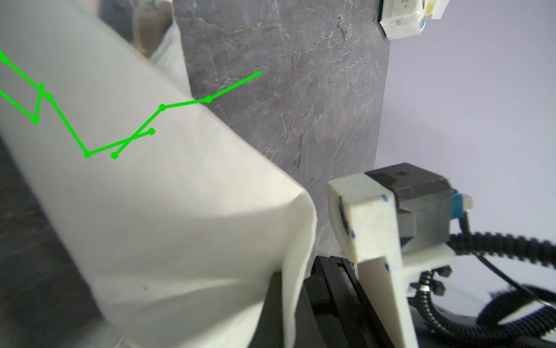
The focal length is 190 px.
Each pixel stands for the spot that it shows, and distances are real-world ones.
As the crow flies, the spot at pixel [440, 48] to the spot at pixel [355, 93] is 30.1 cm.
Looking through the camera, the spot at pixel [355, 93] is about 27.3 cm away.
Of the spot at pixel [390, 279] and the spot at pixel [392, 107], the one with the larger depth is the spot at pixel [392, 107].
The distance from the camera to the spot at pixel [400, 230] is 8.1 cm.
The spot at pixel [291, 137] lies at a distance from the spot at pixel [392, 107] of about 41.5 cm.
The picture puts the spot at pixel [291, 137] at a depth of 16.3 cm.
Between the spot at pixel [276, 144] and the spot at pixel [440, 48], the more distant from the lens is the spot at pixel [440, 48].
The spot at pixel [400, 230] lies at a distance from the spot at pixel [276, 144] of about 9.5 cm.
